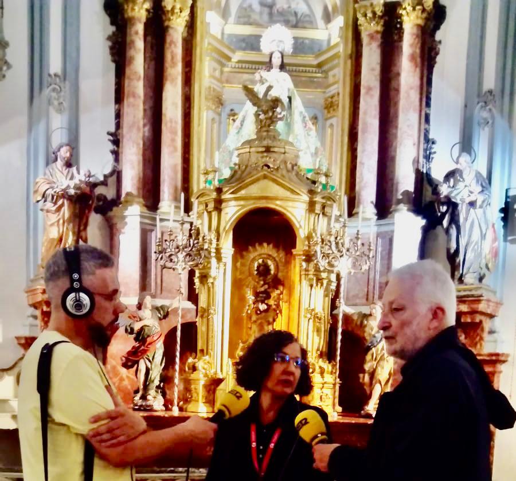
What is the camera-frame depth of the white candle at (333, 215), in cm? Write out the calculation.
Opposite edges: (335, 203), (331, 229)
True size across the view: about 29.3 cm
Size in the image = sqrt((335 - 331)^2 + (229 - 203)^2) = 26 px
Focal length: about 560 px
Distance = focal length * true size / size in the image = 560 * 29.3 / 26 = 631.1 cm
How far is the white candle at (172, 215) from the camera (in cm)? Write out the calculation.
Opposite edges: (172, 203), (171, 230)
True size across the view: about 29.3 cm
Size in the image = sqrt((172 - 171)^2 + (230 - 203)^2) = 27 px
Distance = focal length * true size / size in the image = 560 * 29.3 / 27 = 607.7 cm
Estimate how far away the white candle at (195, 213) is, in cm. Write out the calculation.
Opposite edges: (195, 199), (194, 225)
True size across the view: about 27.6 cm
Size in the image = sqrt((195 - 194)^2 + (225 - 199)^2) = 26 px
Distance = focal length * true size / size in the image = 560 * 27.6 / 26 = 594.5 cm
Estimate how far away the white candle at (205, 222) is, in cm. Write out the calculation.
Opposite edges: (205, 210), (205, 234)
True size across the view: about 26.3 cm
Size in the image = 234 - 210 = 24 px
Distance = focal length * true size / size in the image = 560 * 26.3 / 24 = 613.7 cm
